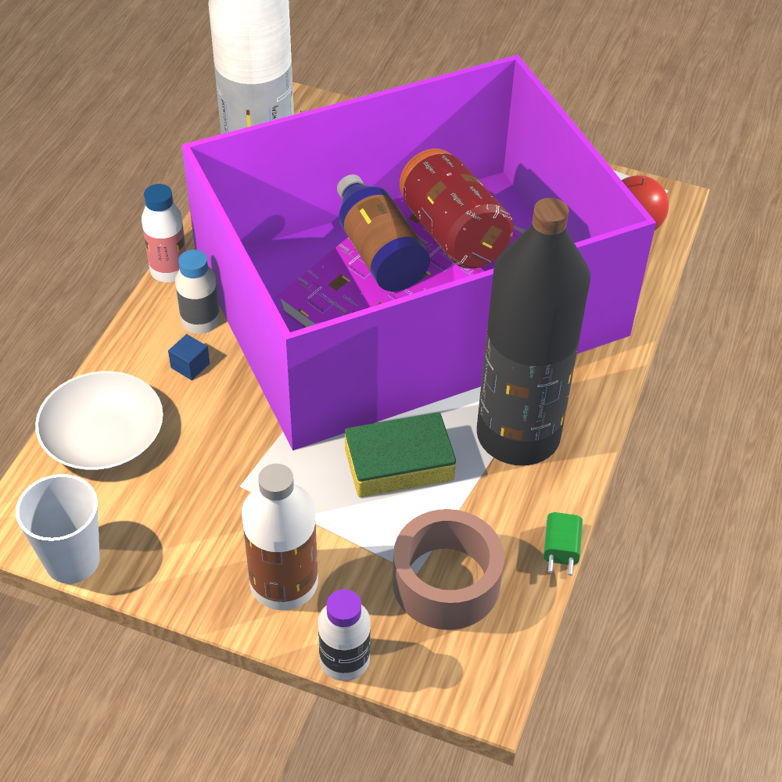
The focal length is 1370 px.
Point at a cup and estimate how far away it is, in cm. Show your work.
Position in the image: (59, 518)
Edges: (55, 475), (59, 582)
Size in pixels = sqrt((59 - 55)^2 + (582 - 475)^2) = 107 px
Actual size: about 10.4 cm
Distance from the camera = focal length * actual size / size in pixels = 1370 * 10.4 / 107 = 133.2 cm
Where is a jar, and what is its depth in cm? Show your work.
Position in the image: (456, 208)
Edges: (428, 231), (481, 183)
Size in pixels = sqrt((481 - 428)^2 + (231 - 183)^2) = 72 px
Actual size: about 7.4 cm
Distance from the camera = focal length * actual size / size in pixels = 1370 * 7.4 / 72 = 140.8 cm
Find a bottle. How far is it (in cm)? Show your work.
Position in the image: (163, 232)
Edges: (144, 235), (183, 230)
Size in pixels = sqrt((183 - 144)^2 + (235 - 230)^2) = 39 px
Actual size: about 4.2 cm
Distance from the camera = focal length * actual size / size in pixels = 1370 * 4.2 / 39 = 147.5 cm
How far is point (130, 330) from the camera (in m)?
1.500
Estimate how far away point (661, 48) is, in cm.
341.1
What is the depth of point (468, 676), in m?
1.239
